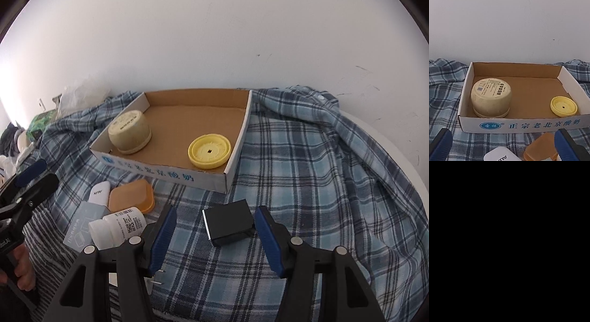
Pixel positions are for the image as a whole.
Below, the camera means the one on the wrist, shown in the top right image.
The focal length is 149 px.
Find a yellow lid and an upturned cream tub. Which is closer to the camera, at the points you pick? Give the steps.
Yellow lid: at (563, 106), depth ≈ 29.3 cm
Upturned cream tub: at (491, 97), depth ≈ 23.4 cm
Comparison: 23.4 < 29.3
Closer: upturned cream tub
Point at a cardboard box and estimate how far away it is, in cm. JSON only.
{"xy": [528, 125], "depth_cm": 22.2}
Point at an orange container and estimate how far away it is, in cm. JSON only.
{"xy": [541, 150], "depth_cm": 19.0}
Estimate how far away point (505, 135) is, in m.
0.231
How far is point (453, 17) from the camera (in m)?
0.351
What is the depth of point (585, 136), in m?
0.232
